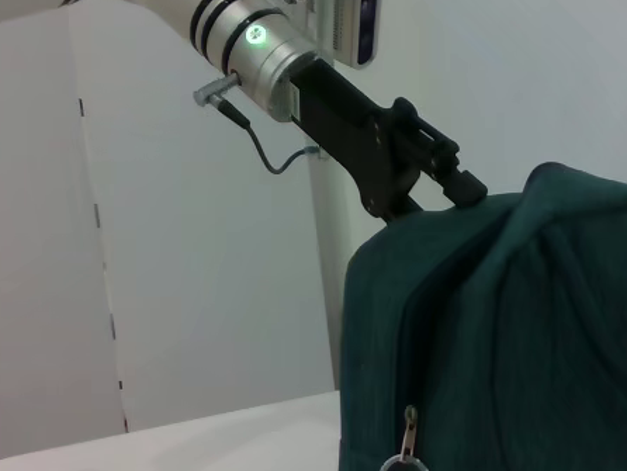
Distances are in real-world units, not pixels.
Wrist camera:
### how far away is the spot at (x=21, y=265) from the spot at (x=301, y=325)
Just about 48 cm.

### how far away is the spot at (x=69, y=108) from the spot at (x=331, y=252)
Just about 50 cm.

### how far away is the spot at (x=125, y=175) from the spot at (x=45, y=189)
Just about 13 cm.

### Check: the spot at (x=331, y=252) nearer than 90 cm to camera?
no

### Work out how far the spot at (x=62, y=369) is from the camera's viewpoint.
It's roughly 150 cm from the lens.

